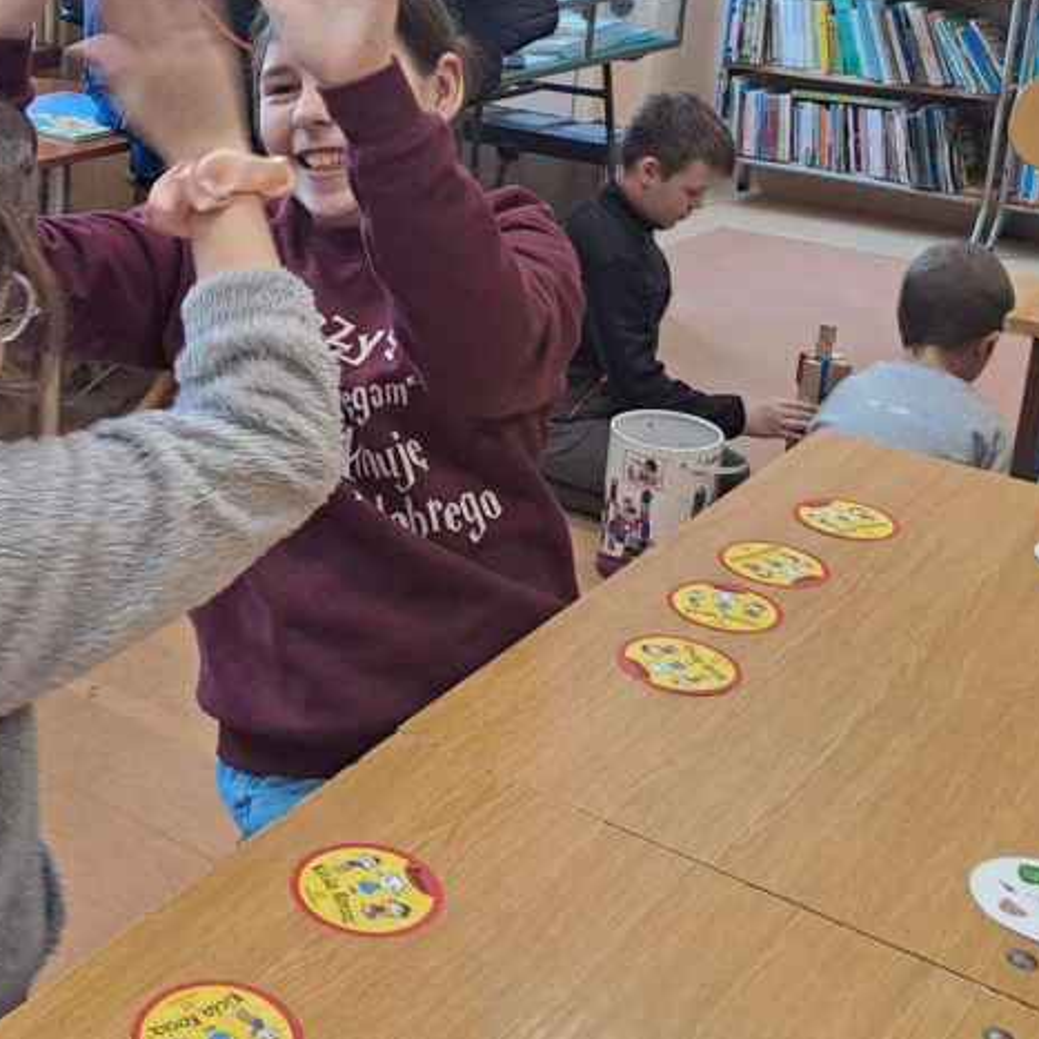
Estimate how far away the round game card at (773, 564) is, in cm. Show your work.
Edge pixels: (719, 556), (827, 572)
Physical span ≈ 8.9 cm
Apparent span = √((827 - 719)² + (572 - 556)²) = 109 px
Focal length ≈ 1730 px
Depth = focal length × physical span / apparent span = 1730 × 8.9 / 109 = 141.3 cm
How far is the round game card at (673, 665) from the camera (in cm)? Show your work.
Edge pixels: (620, 653), (740, 676)
Physical span ≈ 8.7 cm
Apparent span = √((740 - 620)² + (676 - 653)²) = 122 px
Depth = focal length × physical span / apparent span = 1730 × 8.7 / 122 = 123.4 cm
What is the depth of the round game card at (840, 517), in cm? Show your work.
Edge pixels: (796, 511), (897, 528)
Physical span ≈ 8.9 cm
Apparent span = √((897 - 796)² + (528 - 511)²) = 102 px
Depth = focal length × physical span / apparent span = 1730 × 8.9 / 102 = 151.0 cm
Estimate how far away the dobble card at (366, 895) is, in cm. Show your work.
Edge pixels: (294, 875), (440, 905)
Physical span ≈ 8.3 cm
Apparent span = √((440 - 294)² + (905 - 875)²) = 149 px
Depth = focal length × physical span / apparent span = 1730 × 8.3 / 149 = 96.4 cm
